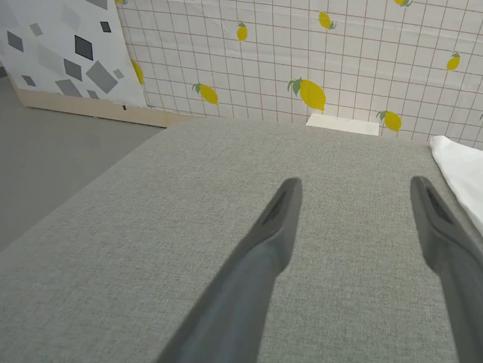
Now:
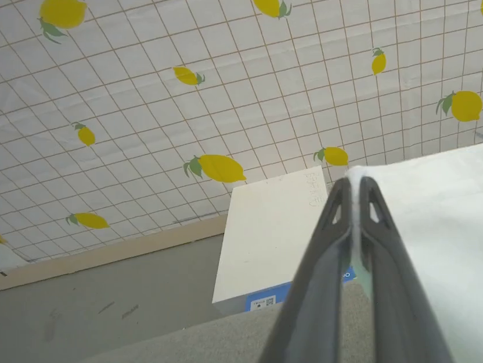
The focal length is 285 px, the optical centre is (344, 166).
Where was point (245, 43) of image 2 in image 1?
[372, 14]
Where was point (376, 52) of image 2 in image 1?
[454, 54]
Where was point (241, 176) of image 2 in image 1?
[322, 107]
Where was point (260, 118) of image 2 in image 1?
[356, 69]
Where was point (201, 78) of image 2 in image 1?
[333, 26]
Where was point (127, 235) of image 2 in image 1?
[224, 116]
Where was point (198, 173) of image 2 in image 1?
[296, 91]
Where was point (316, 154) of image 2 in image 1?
[379, 113]
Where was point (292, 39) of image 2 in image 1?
[403, 23]
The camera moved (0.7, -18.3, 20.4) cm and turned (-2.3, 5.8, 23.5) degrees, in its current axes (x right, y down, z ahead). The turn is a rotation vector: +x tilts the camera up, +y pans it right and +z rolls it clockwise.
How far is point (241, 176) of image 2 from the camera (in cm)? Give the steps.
Same point in image 1: (322, 107)
Lens distortion: small
Without the rotation = (322, 107) rotated by (2.3, -5.8, -23.5) degrees = (268, 114)
Disparity in y = 114 - 176 = -62 px
Pixels from centre = 114 - 166 = -52 px
Depth = (focal length * move down - pixels from centre * move ahead) / disparity = (285 * (-18.3) - (-52) * 20.4) / (-62) = (-5215.5 - (-1060.8)) / (-62) = -4154.7 / (-62) = 67.0 cm
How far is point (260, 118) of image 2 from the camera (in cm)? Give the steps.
Same point in image 1: (356, 69)
Lens distortion: small
Without the rotation = (356, 69) rotated by (2.3, -5.8, -23.5) degrees = (285, 65)
Disparity in y = 65 - 118 = -53 px
Pixels from centre = 65 - 166 = -101 px
Depth = (focal length * move down - pixels from centre * move ahead) / disparity = (285 * (-18.3) - (-101) * 20.4) / (-53) = (-5215.5 - (-2060.4)) / (-53) = -3155.1 / (-53) = 59.5 cm
